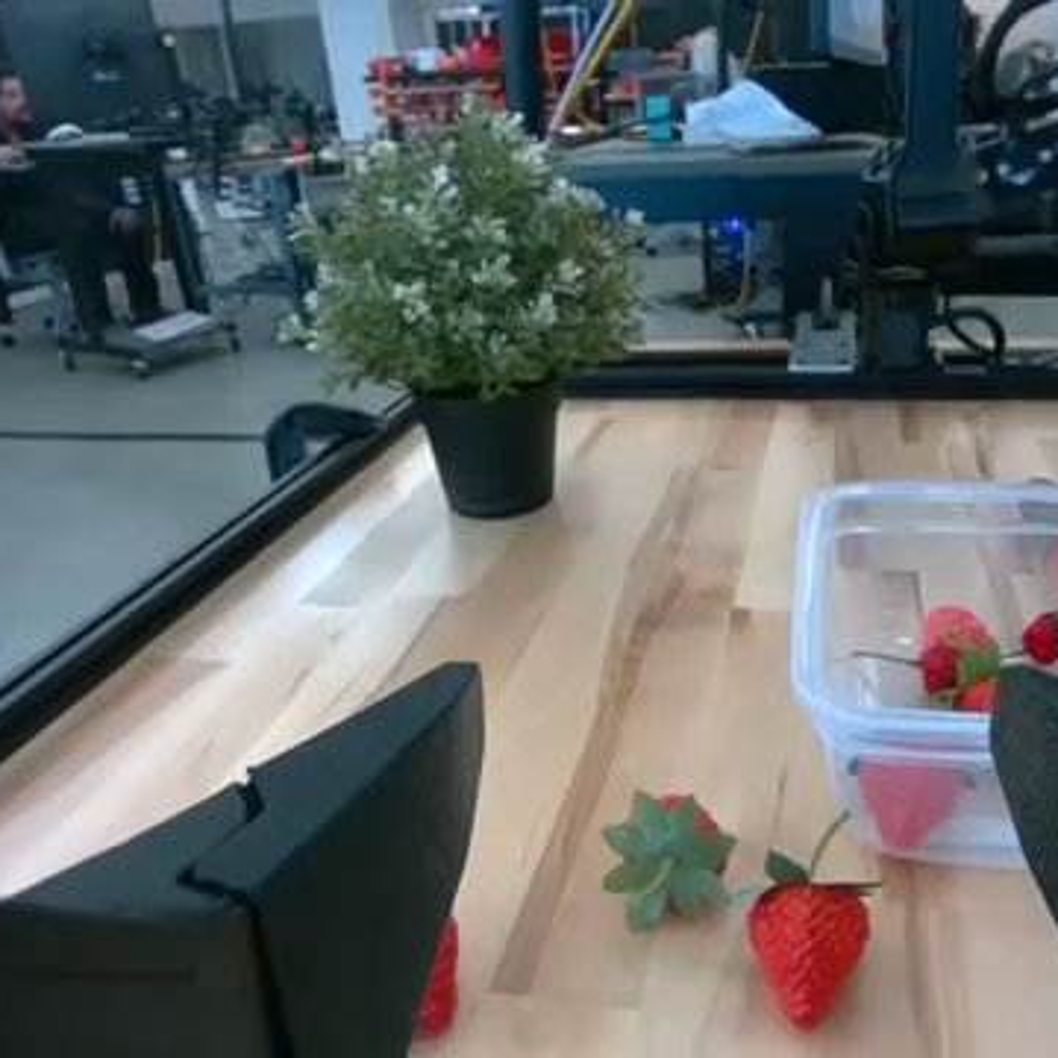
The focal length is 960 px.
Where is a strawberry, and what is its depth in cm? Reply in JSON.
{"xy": [668, 841], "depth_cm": 28.5}
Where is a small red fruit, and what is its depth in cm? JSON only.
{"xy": [1047, 636], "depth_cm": 36.6}
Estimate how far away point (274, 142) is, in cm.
352.0
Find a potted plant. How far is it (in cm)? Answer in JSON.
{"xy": [474, 298], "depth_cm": 46.7}
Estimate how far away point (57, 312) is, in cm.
367.7
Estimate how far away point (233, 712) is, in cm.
39.4
